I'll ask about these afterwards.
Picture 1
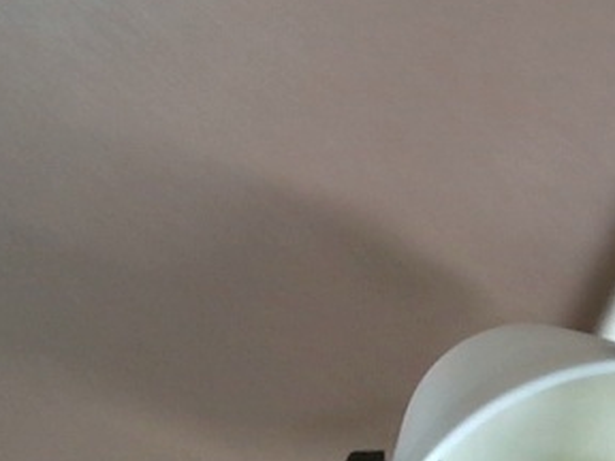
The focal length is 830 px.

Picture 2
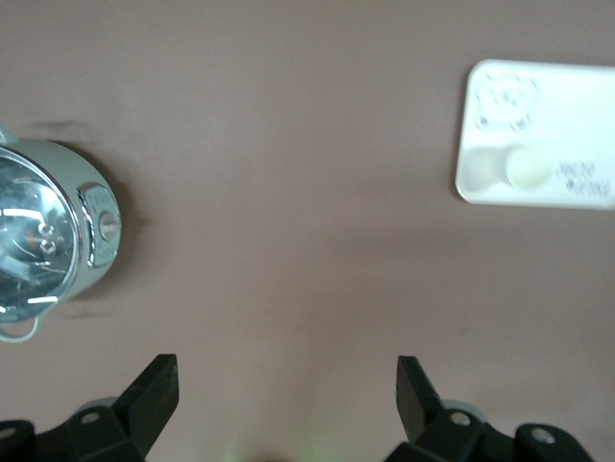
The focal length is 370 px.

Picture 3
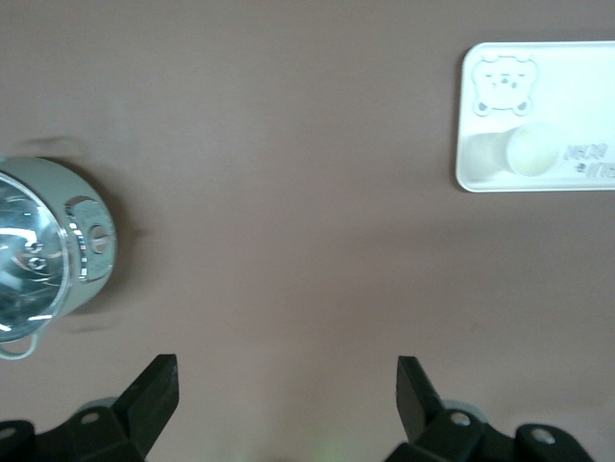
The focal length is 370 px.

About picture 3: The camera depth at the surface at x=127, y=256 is 617 millimetres.
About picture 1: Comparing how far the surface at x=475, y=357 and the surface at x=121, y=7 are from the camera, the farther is the surface at x=121, y=7.
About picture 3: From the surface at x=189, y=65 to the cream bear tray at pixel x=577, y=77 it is 593 millimetres.
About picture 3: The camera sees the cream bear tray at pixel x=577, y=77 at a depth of 568 millimetres.
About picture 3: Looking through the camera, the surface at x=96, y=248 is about 516 millimetres away.
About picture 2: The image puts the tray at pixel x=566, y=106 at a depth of 609 millimetres.
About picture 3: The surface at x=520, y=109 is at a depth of 576 millimetres.
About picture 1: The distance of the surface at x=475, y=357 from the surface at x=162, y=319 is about 103 millimetres.
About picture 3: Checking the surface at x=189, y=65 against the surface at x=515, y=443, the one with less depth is the surface at x=515, y=443.
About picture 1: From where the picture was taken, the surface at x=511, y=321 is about 240 millimetres away.
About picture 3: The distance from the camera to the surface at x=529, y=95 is 572 millimetres.
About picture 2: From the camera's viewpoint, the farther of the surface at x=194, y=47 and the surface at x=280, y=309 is the surface at x=280, y=309.
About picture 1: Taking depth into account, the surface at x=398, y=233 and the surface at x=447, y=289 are 22 millimetres apart.
